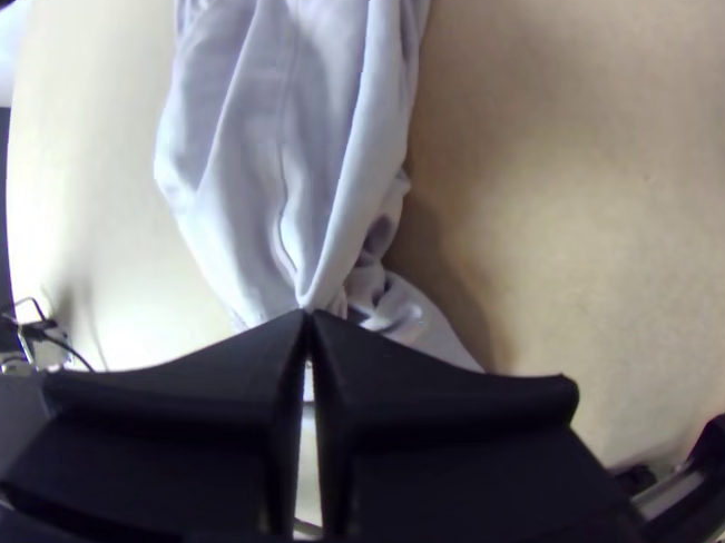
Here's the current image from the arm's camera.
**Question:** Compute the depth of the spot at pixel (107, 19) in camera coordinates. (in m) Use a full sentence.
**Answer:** Measured from the camera, the spot at pixel (107, 19) is 0.306 meters away.

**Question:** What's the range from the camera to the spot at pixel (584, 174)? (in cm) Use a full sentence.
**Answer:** In this image, the depth of the spot at pixel (584, 174) is roughly 17.6 centimeters.

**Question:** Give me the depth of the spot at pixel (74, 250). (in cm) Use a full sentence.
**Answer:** Measured from the camera, the spot at pixel (74, 250) is 38.2 centimeters away.

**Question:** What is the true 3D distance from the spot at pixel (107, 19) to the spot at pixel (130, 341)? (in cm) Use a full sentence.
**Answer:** The actual distance between the spot at pixel (107, 19) and the spot at pixel (130, 341) is close to 38.6 centimeters.

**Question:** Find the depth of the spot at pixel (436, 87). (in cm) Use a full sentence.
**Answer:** Seen from the camera, the spot at pixel (436, 87) lies at a depth of 19.8 centimeters.

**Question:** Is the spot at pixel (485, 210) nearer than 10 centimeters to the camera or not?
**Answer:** no

